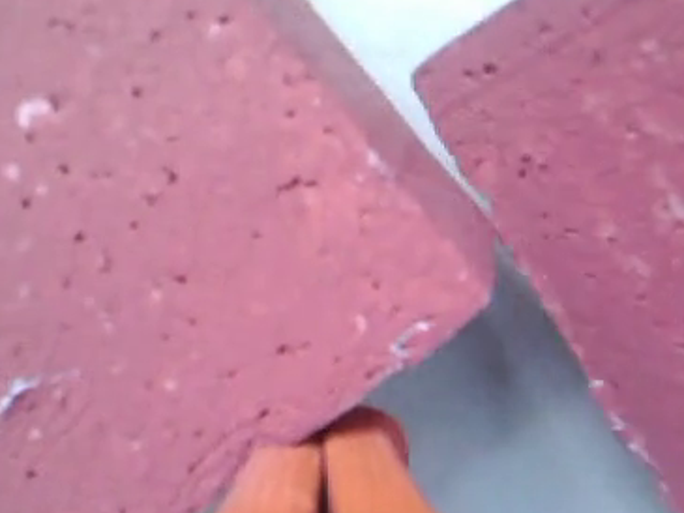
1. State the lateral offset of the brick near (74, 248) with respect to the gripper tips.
Left by 2.8 centimetres.
